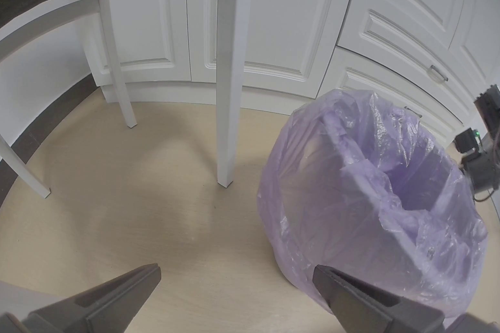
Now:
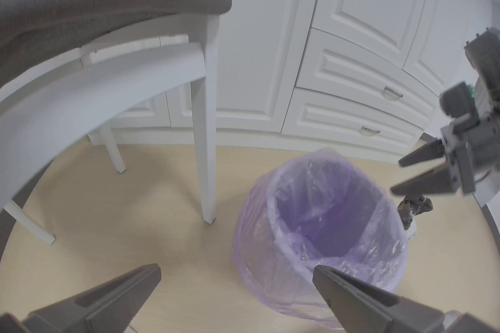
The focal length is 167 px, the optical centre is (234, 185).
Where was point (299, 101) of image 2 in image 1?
[339, 64]
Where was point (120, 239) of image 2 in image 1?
[117, 195]
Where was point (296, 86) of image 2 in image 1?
[337, 45]
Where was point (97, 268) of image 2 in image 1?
[87, 227]
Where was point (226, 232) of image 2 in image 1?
[244, 199]
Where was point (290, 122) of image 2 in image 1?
[327, 88]
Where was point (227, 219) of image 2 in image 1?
[246, 184]
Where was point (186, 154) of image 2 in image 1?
[206, 113]
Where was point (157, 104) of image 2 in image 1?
[178, 54]
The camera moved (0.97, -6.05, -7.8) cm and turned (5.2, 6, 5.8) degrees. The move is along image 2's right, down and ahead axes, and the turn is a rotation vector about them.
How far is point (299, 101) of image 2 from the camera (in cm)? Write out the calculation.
Same point in image 1: (339, 64)
Lens distortion: too large to triangulate
Estimated depth ≈ 49.8 cm
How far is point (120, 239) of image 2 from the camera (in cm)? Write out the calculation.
Same point in image 1: (117, 195)
Lens distortion: too large to triangulate
Estimated depth ≈ 37.1 cm
